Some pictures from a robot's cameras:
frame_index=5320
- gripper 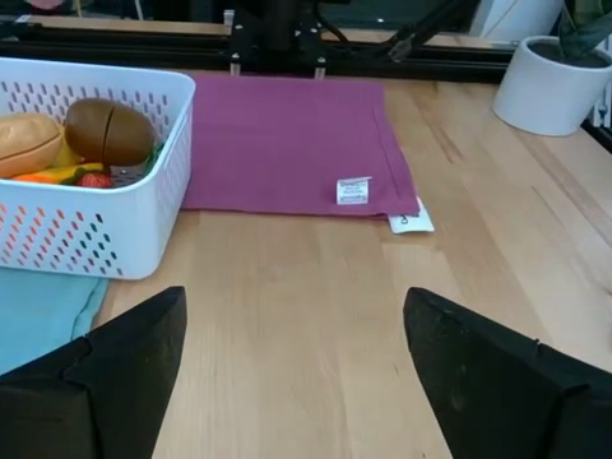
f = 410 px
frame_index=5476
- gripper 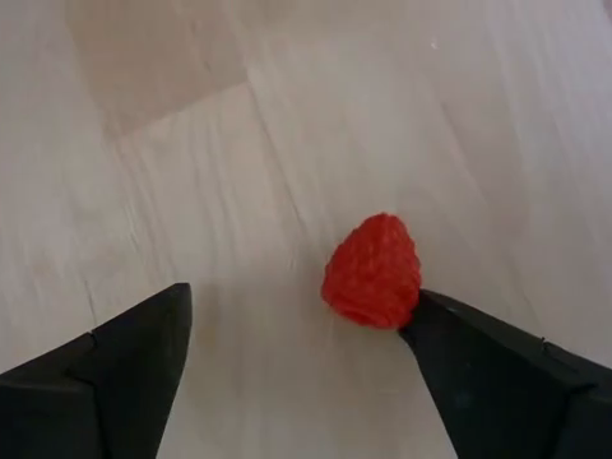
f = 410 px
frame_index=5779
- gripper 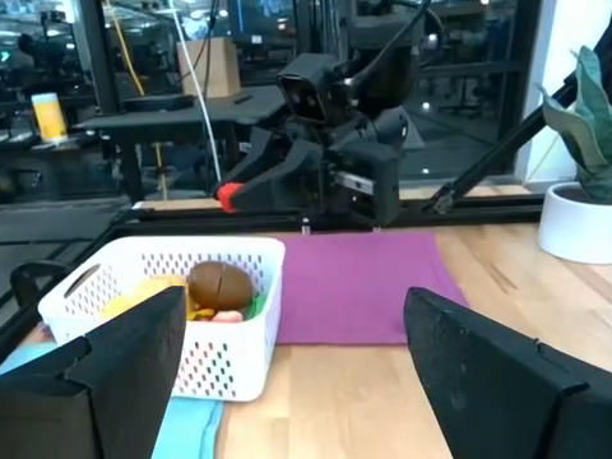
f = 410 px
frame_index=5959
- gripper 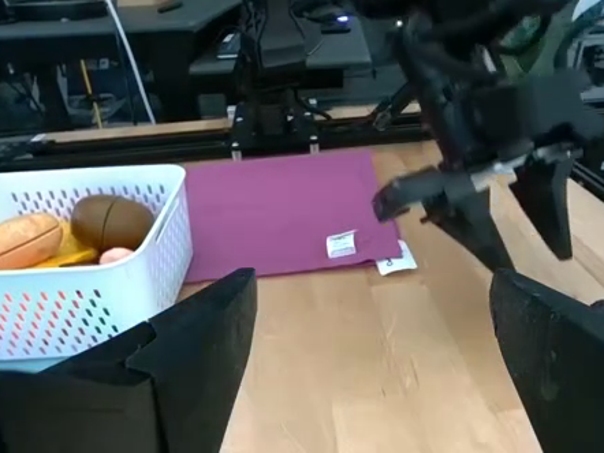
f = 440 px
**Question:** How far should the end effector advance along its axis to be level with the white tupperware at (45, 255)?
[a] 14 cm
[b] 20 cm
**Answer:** [b]

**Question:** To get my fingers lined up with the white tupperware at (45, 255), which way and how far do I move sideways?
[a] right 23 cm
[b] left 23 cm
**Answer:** [b]

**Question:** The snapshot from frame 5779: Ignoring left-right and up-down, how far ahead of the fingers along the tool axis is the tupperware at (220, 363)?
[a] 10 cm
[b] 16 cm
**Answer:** [b]

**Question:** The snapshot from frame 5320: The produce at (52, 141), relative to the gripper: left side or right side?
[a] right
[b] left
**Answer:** [b]

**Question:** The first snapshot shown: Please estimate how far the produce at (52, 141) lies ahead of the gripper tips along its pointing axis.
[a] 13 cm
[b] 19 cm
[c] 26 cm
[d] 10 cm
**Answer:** [b]

